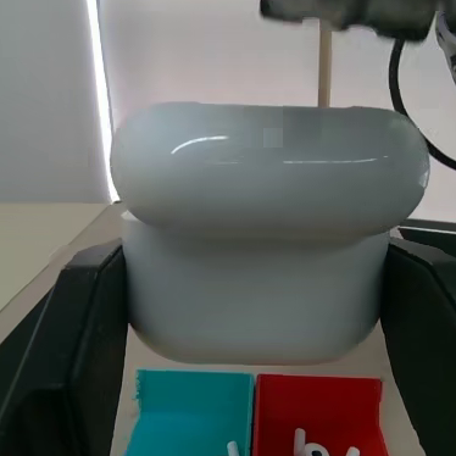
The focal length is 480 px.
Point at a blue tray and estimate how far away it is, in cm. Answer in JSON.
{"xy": [193, 411], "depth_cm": 29.1}
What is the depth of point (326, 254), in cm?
8.3
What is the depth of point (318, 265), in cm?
8.4
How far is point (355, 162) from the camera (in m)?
0.07
